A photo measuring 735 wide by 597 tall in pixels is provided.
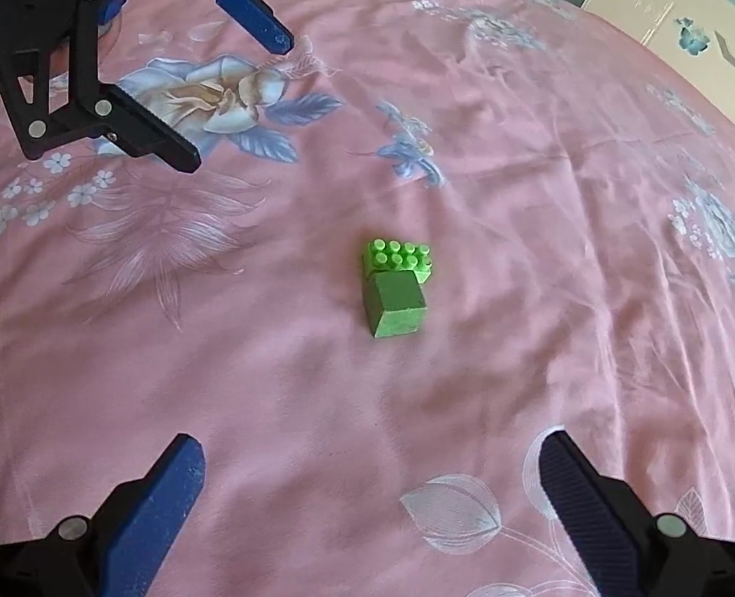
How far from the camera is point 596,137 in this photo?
52.8 cm

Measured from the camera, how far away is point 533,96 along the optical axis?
54.4 cm

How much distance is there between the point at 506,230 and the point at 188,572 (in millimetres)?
335

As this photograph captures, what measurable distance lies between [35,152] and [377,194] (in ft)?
0.832

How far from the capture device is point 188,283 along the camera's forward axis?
25.0cm

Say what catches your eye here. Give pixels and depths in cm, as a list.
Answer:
- cube [395, 305]: 25.3 cm
- brick [397, 257]: 28.3 cm

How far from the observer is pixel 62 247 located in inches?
9.42

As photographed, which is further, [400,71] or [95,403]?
[400,71]

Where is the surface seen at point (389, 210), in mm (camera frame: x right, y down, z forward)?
(17, -69, 325)

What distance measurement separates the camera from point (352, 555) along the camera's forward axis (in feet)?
0.606

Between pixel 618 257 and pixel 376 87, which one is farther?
pixel 376 87

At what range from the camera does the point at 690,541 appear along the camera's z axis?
5.4 cm

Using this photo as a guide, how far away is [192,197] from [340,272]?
12.4cm

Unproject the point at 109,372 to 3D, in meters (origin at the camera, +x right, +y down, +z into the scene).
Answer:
(-0.145, 0.040, 0.204)

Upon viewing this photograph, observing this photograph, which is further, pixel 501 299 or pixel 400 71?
pixel 400 71

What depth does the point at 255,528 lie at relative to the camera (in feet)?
0.602

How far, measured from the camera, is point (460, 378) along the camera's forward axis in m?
0.261

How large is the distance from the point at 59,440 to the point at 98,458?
0.027 metres
